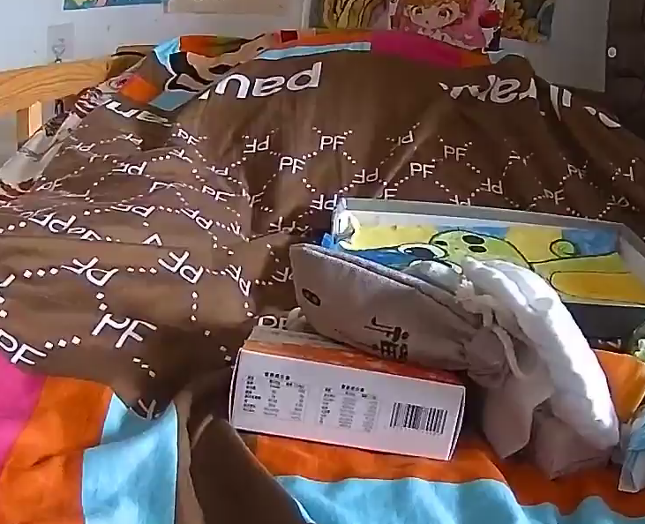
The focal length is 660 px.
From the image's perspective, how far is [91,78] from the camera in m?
1.128

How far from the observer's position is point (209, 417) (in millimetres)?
362

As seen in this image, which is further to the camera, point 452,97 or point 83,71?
point 83,71

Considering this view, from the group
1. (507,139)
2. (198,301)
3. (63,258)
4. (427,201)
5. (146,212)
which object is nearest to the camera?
(63,258)

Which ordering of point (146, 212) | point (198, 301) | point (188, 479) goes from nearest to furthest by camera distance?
point (188, 479)
point (198, 301)
point (146, 212)

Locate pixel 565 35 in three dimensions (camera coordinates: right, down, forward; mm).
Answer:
(537, -542, 1392)

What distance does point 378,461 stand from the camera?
35.0 cm

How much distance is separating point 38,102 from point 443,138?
0.595 metres

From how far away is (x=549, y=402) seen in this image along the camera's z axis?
363 millimetres

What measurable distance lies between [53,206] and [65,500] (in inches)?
15.14

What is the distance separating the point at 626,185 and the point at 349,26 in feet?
2.593

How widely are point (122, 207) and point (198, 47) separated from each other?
82.4 centimetres

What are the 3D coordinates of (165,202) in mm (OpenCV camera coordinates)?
(-154, -61, 638)

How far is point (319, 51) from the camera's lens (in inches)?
41.15

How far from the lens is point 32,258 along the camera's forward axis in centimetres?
42.3

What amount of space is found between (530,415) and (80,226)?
0.365 m

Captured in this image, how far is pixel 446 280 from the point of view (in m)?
0.390

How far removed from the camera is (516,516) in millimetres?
301

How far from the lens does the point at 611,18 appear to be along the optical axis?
112.6 cm

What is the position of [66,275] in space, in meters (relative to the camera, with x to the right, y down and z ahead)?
(-0.174, 0.004, 0.427)

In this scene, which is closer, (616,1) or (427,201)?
(427,201)

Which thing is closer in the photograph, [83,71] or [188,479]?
[188,479]

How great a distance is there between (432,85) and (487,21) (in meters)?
0.508
